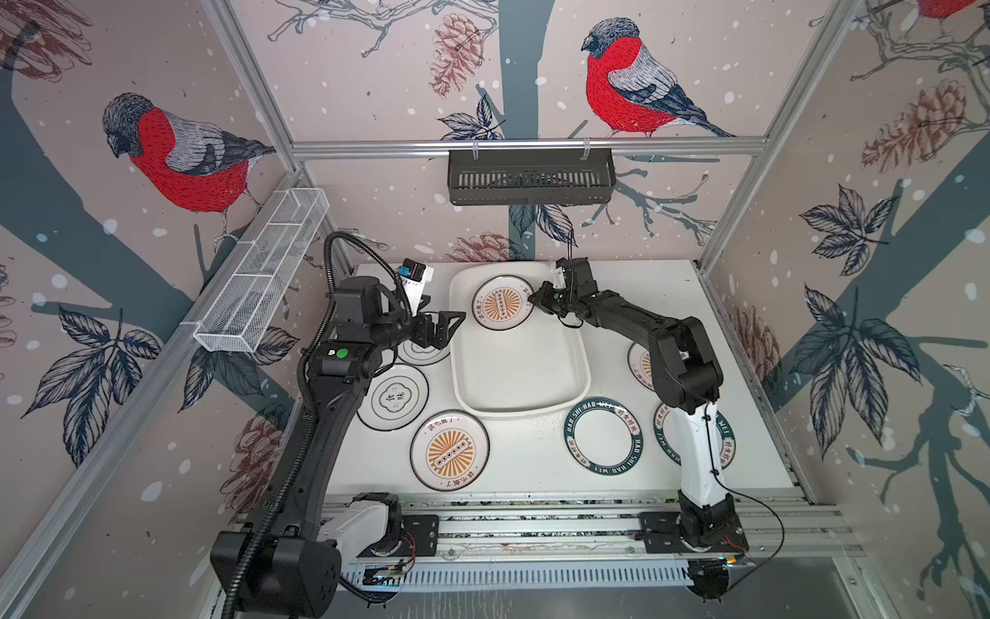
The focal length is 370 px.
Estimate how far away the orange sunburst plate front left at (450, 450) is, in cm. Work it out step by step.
Opposite edges: (410, 450), (489, 450)
True size ≈ 18.2 cm
Apparent size = 489 − 410 = 79 px
Depth = focal length × true size ÷ apparent size = 370 × 18.2 ÷ 79 = 85.2 cm
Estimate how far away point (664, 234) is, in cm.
119.2
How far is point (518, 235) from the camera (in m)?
1.198
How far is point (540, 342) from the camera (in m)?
1.035
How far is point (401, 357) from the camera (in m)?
0.999
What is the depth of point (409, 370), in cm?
98.4
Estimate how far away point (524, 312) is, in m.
1.005
